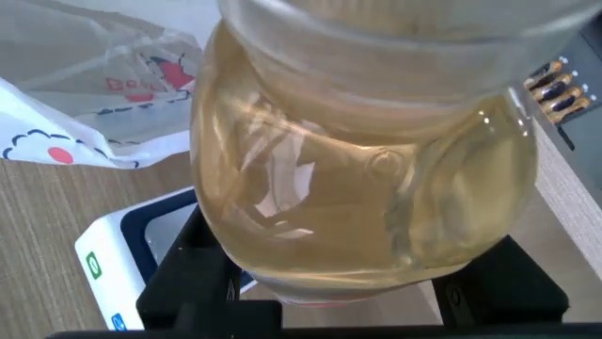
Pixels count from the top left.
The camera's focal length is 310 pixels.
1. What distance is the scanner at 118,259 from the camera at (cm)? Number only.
18.6
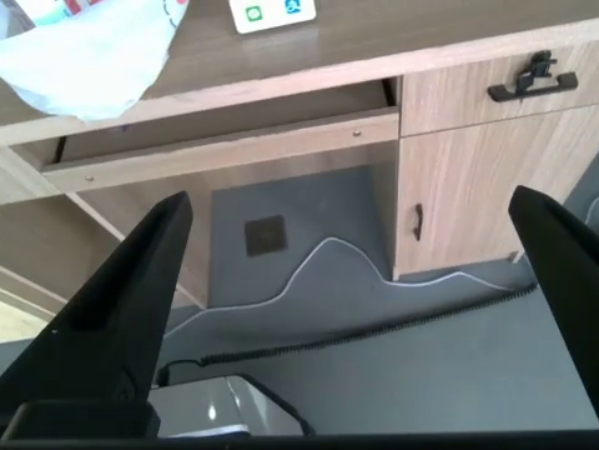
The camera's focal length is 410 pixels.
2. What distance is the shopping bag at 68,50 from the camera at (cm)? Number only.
38.8
